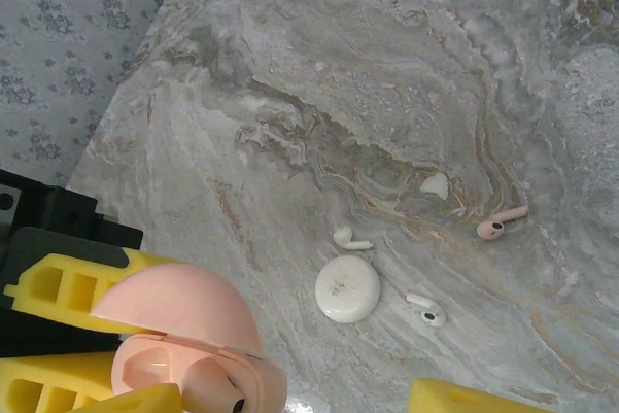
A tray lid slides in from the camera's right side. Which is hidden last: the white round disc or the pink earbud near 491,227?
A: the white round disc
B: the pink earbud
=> A
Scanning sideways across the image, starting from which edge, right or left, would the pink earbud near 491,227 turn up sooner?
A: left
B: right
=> B
